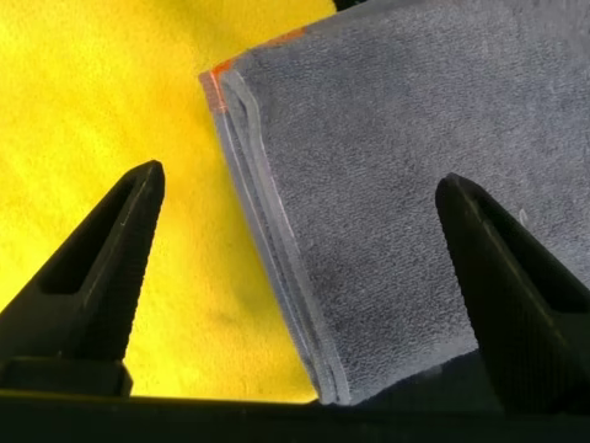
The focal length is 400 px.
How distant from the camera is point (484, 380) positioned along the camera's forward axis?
0.746ft

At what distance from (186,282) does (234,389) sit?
59mm

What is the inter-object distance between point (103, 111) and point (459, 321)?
0.19 metres

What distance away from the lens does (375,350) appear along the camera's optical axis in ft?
0.60

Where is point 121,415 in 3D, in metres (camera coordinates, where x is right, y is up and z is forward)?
(-0.022, -0.025, 0.049)

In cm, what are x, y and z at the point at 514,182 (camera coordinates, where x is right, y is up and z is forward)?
(10.6, 1.9, 20.2)

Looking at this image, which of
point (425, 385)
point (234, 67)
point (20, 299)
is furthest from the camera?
point (425, 385)

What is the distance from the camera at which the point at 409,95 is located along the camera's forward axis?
0.18 meters

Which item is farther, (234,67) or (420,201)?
(420,201)

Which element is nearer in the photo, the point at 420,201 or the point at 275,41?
the point at 275,41

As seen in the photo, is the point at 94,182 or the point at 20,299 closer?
the point at 20,299

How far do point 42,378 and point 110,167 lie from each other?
0.13m

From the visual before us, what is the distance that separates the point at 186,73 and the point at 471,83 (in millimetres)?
129

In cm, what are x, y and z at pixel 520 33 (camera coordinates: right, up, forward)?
(10.4, 8.7, 19.1)

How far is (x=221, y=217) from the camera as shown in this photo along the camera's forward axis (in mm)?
183

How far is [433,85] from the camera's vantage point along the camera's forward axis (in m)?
0.18

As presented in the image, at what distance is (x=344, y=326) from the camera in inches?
7.16

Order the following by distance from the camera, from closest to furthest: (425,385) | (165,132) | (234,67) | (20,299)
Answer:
1. (20,299)
2. (234,67)
3. (165,132)
4. (425,385)

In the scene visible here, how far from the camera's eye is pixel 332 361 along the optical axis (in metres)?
0.18

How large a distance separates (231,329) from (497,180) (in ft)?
0.48

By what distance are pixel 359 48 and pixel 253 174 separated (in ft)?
0.23

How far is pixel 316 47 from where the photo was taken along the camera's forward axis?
16.3 centimetres

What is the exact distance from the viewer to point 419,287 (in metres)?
0.19
